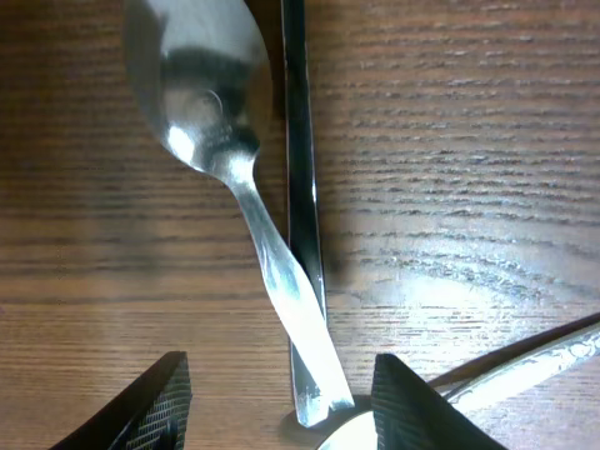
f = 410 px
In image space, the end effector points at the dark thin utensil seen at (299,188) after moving up.
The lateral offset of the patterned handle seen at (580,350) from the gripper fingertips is 8.7 cm to the right.
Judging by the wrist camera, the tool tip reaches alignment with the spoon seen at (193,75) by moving up.
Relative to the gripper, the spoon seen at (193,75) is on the left.
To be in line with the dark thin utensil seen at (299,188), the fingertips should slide 0.5 cm to the right.
